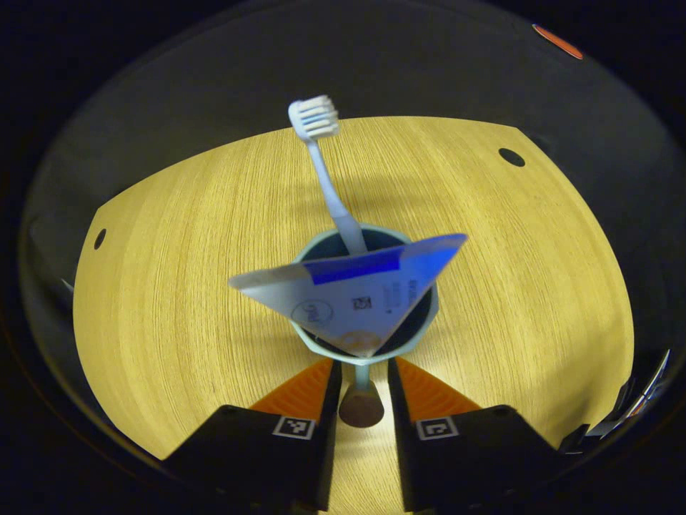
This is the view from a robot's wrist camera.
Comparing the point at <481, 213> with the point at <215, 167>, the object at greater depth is the point at <215, 167>.
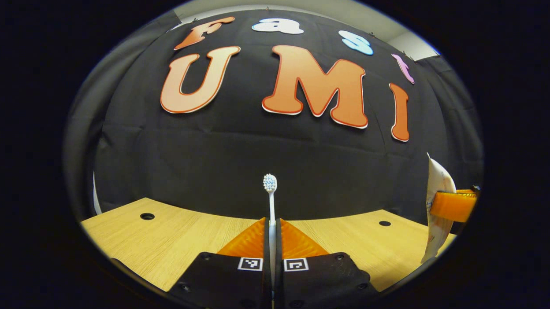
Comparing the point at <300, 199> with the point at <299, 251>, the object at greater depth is the point at <300, 199>.
